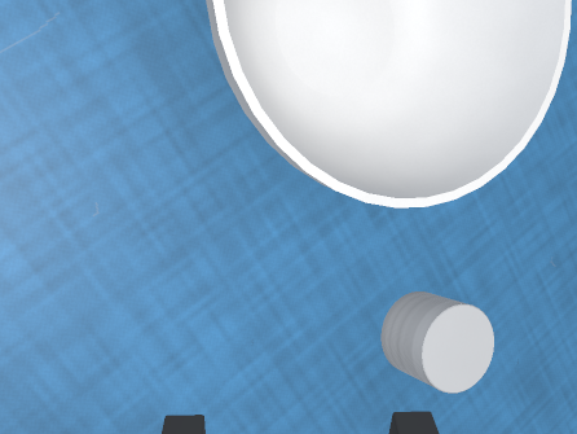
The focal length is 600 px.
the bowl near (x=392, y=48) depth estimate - 0.241 m
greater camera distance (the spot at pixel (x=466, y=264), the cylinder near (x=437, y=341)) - the spot at pixel (x=466, y=264)
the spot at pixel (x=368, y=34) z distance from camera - 0.235 m
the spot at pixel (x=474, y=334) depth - 0.238 m
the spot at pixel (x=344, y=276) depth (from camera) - 0.243 m
